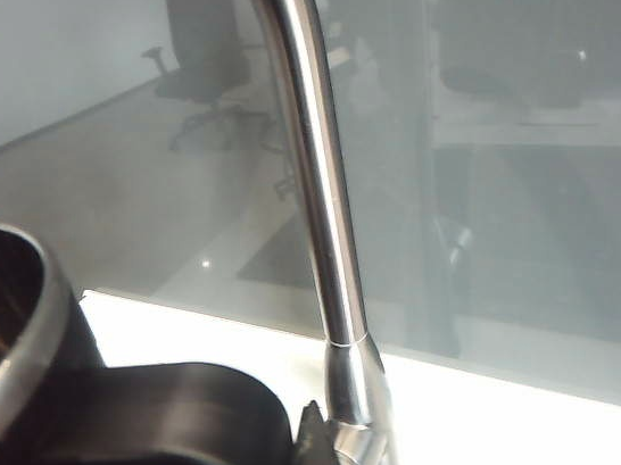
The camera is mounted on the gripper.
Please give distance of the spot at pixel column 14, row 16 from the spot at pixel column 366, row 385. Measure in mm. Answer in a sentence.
Measured point to point, the spot at pixel column 14, row 16 and the spot at pixel column 366, row 385 are 333 millimeters apart.
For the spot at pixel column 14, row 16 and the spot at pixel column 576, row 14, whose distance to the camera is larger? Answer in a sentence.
Of the spot at pixel column 14, row 16 and the spot at pixel column 576, row 14, the more distant from the viewpoint is the spot at pixel column 14, row 16.
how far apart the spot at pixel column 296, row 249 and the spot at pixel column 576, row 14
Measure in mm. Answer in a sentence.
Between the spot at pixel column 296, row 249 and the spot at pixel column 576, row 14, the distance is 220 millimeters.
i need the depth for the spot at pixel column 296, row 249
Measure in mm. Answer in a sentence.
From the lens, the spot at pixel column 296, row 249 is about 365 millimeters away.
